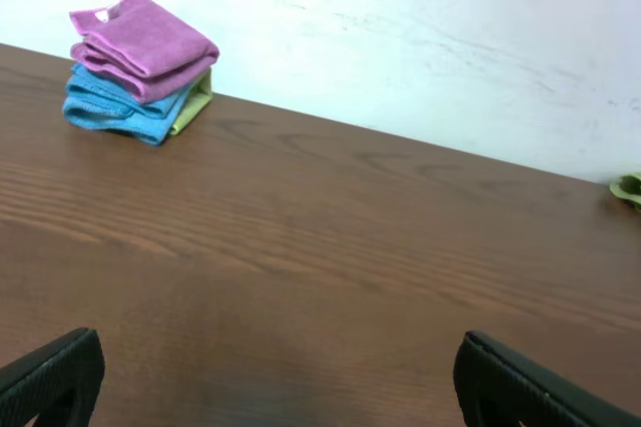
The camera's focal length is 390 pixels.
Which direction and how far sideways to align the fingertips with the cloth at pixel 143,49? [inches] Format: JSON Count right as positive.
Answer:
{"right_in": -5.6}
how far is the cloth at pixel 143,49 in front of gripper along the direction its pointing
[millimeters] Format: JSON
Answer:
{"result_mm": 376}
